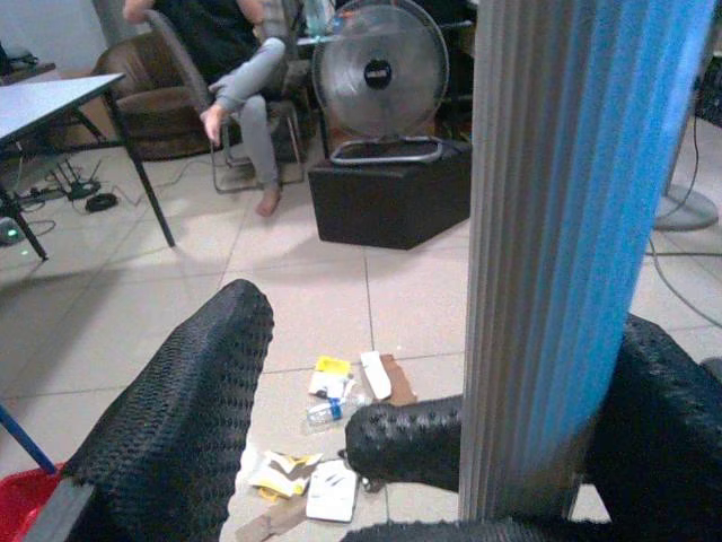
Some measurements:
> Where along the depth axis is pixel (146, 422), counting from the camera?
Looks like 0.057 m.
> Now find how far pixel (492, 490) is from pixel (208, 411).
About 0.046 m apart.
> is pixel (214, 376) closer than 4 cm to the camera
no
